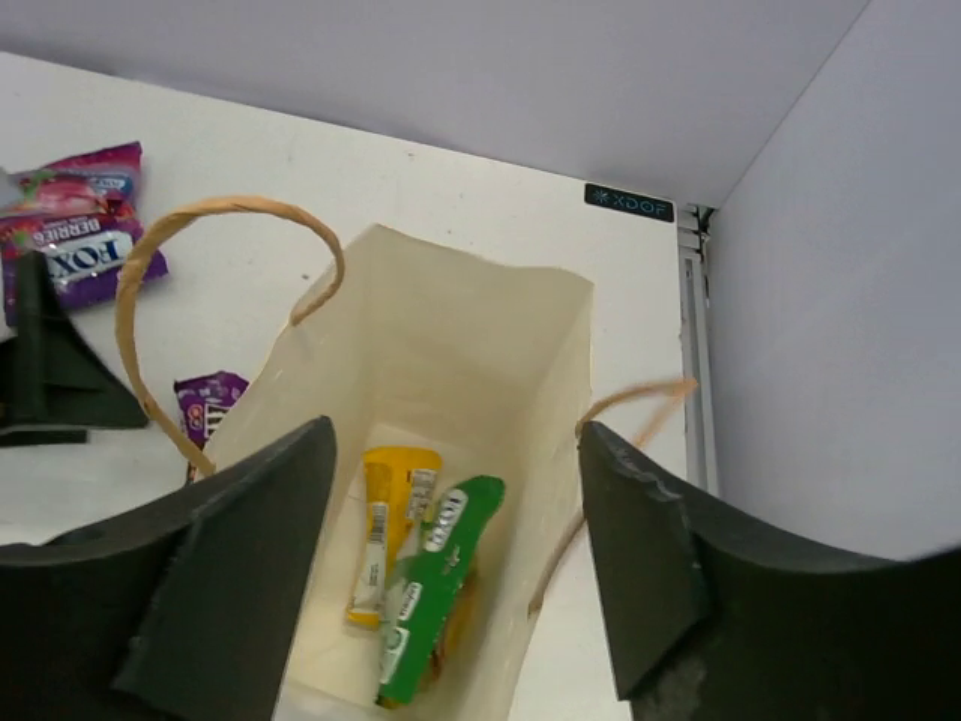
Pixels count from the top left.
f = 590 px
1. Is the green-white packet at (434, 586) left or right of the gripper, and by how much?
2.4 centimeters left.
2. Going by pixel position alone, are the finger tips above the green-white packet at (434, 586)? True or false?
True.
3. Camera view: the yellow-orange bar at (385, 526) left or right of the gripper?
The yellow-orange bar at (385, 526)? left.
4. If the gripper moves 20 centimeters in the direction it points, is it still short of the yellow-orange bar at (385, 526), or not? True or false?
false
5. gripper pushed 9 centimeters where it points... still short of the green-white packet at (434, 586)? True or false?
false
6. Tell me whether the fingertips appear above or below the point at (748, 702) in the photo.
The fingertips appear above the point at (748, 702) in the photo.
